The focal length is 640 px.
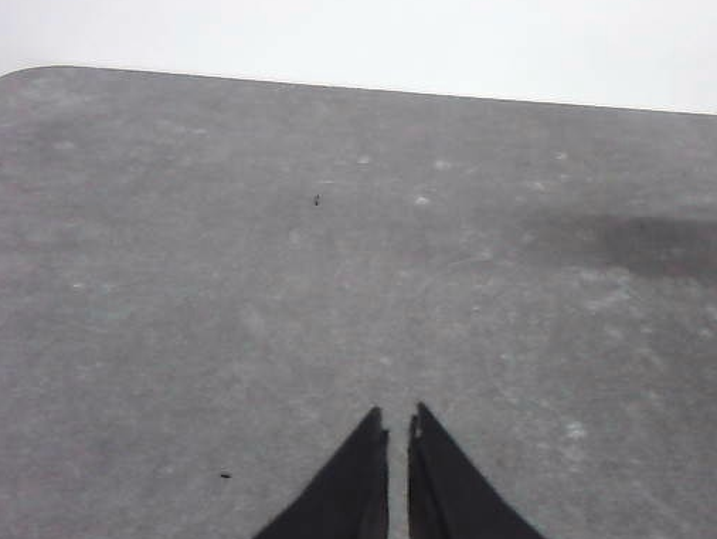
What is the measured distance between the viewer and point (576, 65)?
67.0cm

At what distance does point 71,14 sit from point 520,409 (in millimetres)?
623

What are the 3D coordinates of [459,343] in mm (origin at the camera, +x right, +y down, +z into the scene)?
(53, 39, 335)

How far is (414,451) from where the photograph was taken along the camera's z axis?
108mm

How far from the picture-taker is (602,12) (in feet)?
2.098

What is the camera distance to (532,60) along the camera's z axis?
67.0 cm

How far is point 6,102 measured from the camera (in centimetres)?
60.7

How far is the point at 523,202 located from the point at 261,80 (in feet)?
1.154

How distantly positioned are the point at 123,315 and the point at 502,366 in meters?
0.197

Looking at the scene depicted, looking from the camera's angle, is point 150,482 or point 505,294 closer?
point 150,482

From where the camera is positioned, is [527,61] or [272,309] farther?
[527,61]

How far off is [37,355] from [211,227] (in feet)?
0.465

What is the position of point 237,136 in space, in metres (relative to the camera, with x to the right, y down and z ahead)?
(-0.104, -0.115, 0.565)

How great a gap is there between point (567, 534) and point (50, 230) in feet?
1.134

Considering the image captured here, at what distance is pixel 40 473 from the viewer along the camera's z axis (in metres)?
0.258

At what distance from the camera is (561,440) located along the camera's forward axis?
0.919ft

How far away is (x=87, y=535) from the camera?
9.25 inches

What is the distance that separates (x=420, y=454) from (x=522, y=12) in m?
0.633

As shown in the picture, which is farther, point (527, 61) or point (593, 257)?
point (527, 61)

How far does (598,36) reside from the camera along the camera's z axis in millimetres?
652

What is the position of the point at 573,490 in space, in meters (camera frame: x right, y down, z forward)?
(0.087, 0.090, 0.257)

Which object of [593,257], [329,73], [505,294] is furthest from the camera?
[329,73]

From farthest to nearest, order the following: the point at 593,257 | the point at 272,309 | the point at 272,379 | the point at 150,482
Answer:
the point at 593,257
the point at 272,309
the point at 272,379
the point at 150,482
